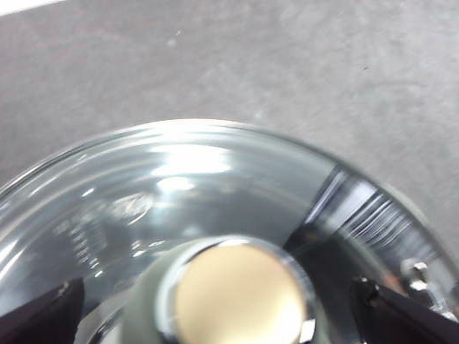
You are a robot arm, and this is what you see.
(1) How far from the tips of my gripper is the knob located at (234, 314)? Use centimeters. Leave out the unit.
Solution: 2
